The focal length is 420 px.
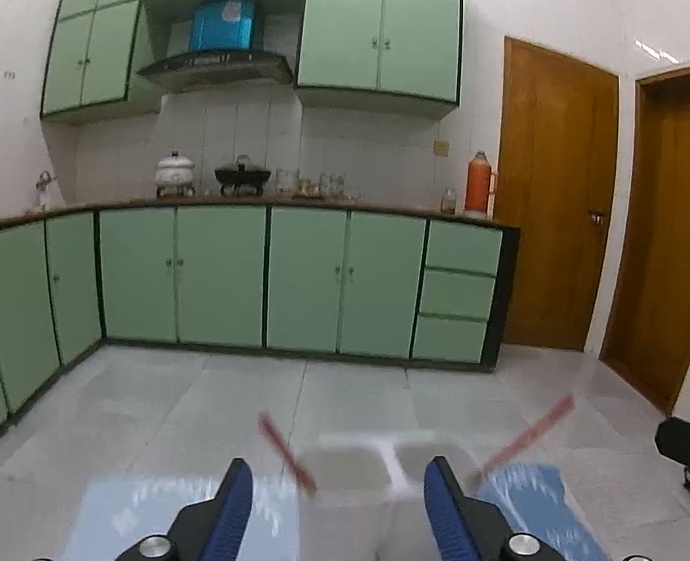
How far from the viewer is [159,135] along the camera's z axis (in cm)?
229.5

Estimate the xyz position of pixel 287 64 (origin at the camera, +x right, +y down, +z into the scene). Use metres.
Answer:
(-0.284, -1.129, 1.909)

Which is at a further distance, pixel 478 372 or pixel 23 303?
pixel 478 372

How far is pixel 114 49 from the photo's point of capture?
175.9 centimetres

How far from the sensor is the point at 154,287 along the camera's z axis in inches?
76.76

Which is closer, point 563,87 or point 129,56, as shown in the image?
point 129,56

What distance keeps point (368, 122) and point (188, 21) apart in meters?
1.357

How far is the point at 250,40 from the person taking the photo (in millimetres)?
1956

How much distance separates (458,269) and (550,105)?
1.394 m

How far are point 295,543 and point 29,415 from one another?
155.8cm

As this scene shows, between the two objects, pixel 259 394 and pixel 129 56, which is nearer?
pixel 259 394

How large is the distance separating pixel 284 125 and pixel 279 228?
794mm

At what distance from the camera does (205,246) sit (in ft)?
6.269

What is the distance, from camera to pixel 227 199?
6.167 feet

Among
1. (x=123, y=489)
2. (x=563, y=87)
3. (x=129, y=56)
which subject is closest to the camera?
(x=123, y=489)

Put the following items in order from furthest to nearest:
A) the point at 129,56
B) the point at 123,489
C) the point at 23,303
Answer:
the point at 129,56 > the point at 23,303 > the point at 123,489

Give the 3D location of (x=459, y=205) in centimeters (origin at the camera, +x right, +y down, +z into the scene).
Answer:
(64.2, -44.3, 226.4)

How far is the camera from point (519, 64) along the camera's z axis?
2202mm

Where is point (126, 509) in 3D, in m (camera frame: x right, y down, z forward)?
(-0.233, 0.231, 0.341)

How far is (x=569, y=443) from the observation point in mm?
1416

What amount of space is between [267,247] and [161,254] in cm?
54.5

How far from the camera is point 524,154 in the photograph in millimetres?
2331

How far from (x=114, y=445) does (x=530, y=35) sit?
311.2 cm
